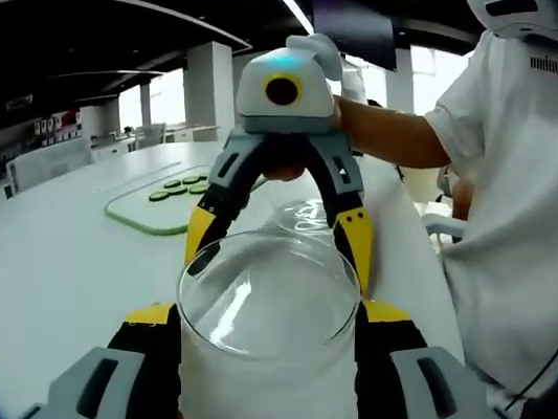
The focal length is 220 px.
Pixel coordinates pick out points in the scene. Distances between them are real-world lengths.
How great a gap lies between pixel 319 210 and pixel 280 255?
12.1cm

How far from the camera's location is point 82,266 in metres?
0.15

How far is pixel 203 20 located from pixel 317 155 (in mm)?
3939

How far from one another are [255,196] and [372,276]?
210 millimetres

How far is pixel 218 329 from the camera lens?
106mm

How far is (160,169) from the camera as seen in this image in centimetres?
51.6

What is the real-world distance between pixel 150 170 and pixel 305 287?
55.0 centimetres

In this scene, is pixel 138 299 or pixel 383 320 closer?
pixel 383 320

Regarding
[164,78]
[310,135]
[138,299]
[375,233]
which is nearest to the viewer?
[138,299]

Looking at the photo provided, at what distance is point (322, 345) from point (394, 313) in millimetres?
38

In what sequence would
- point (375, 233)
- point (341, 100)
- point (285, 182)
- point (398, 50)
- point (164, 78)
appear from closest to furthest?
point (375, 233), point (341, 100), point (285, 182), point (398, 50), point (164, 78)

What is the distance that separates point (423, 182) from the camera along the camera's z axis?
9.680 feet

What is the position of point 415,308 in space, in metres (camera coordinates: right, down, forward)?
(0.095, 0.070, 0.122)

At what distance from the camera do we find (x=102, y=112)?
4.63 meters

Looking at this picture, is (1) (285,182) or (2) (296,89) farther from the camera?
(1) (285,182)

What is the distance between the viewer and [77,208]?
0.912 ft

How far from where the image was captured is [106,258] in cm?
16.9

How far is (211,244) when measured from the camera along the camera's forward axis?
153 mm

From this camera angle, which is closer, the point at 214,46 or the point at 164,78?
the point at 214,46

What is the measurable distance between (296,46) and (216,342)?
216 mm

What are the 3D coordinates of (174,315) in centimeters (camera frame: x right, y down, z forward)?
(-5.1, 5.4, 9.2)

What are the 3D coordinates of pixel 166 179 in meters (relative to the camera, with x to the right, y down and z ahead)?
(-0.226, -0.059, 0.404)

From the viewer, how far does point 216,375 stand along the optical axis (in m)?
0.09
